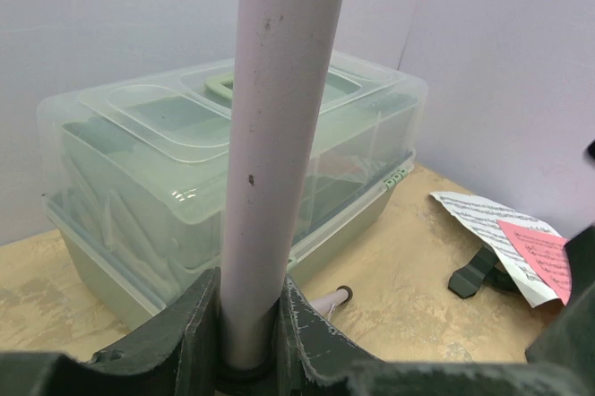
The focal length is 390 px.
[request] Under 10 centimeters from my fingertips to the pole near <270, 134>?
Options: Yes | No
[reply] Yes
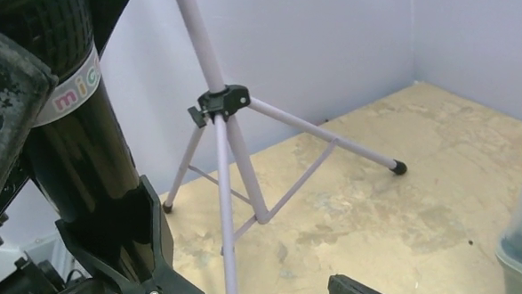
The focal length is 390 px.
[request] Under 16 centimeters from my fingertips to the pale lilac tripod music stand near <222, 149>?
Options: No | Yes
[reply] No
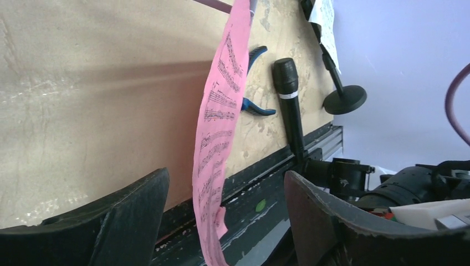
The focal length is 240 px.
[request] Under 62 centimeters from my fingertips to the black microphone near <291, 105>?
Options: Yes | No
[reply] Yes
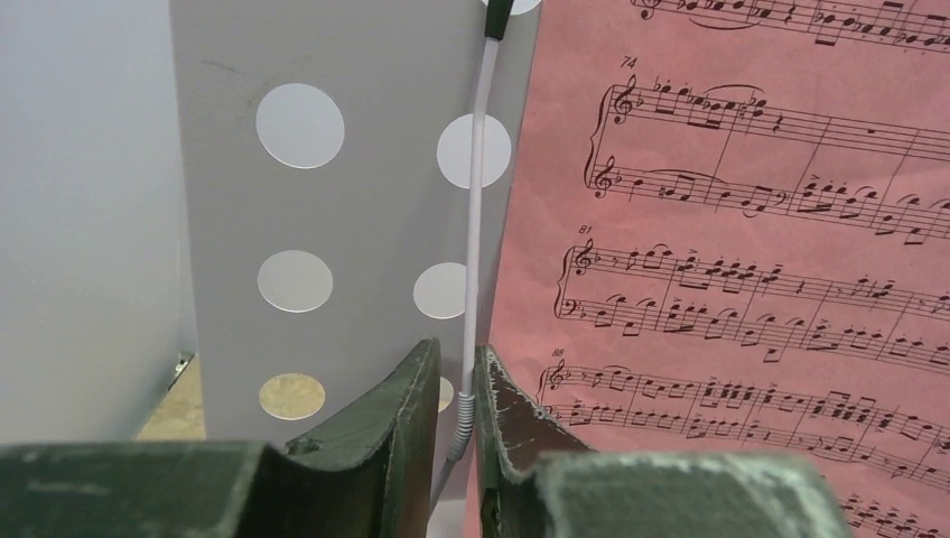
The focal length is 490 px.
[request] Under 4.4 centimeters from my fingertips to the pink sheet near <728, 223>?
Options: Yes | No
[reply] No
